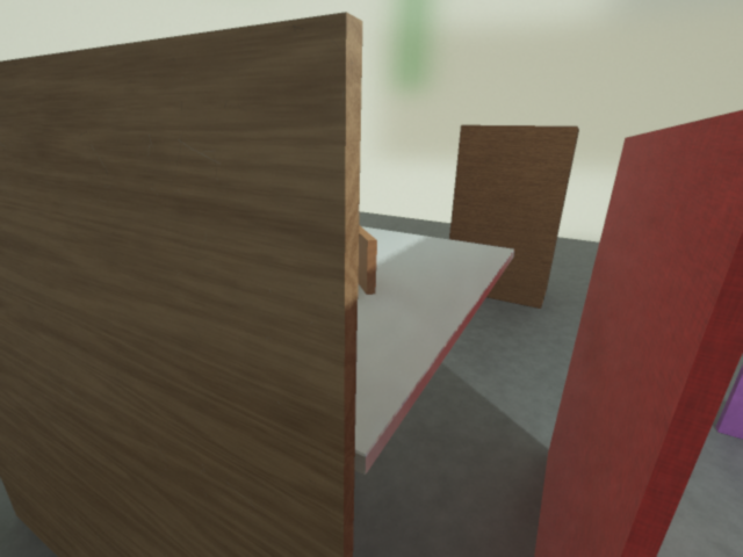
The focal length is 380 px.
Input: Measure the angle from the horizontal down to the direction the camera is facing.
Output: 20°
